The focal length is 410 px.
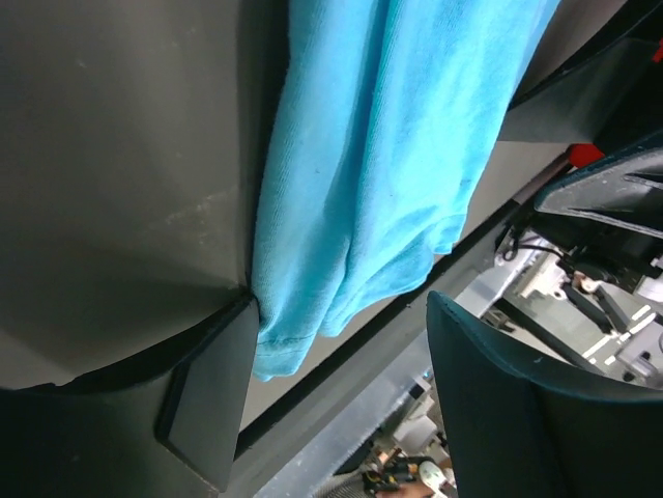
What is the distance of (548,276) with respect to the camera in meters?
1.461

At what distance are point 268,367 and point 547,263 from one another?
1.480 metres

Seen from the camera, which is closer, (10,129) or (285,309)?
(10,129)

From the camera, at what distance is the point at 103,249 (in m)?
0.089

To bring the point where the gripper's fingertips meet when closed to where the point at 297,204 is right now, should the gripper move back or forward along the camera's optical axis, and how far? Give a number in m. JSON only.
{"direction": "back", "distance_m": 0.028}

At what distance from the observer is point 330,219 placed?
0.139 metres

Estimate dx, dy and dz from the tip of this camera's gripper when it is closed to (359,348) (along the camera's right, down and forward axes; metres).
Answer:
(0.018, 0.060, 0.179)

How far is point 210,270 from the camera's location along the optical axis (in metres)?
0.123

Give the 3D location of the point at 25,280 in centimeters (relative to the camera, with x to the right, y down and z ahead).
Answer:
(-6.3, 0.6, 8.0)

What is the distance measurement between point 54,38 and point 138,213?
3.8 centimetres

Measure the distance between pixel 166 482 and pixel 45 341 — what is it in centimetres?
4.5

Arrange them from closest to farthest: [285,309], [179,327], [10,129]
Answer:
[10,129], [179,327], [285,309]

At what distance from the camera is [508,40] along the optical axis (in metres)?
0.130

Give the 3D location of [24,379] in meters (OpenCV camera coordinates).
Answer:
(-0.075, 0.031, 0.096)

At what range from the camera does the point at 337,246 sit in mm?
148

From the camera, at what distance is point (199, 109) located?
0.280ft

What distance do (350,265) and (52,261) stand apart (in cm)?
9.8

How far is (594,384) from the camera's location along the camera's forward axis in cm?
6.8

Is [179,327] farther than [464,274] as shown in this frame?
No

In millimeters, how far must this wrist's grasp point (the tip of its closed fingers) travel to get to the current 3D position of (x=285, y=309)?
22

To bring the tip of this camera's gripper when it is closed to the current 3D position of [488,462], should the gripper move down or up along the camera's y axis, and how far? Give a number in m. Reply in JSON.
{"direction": "down", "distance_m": 0.026}

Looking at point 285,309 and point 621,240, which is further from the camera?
point 621,240

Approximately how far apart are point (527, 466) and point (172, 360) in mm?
71

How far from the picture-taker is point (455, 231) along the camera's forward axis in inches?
9.61

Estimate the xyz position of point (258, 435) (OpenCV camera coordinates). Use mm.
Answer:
(-54, 127, 276)

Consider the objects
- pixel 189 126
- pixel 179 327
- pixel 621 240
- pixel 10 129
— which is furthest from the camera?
pixel 621 240

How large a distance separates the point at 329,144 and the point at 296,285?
0.192 ft
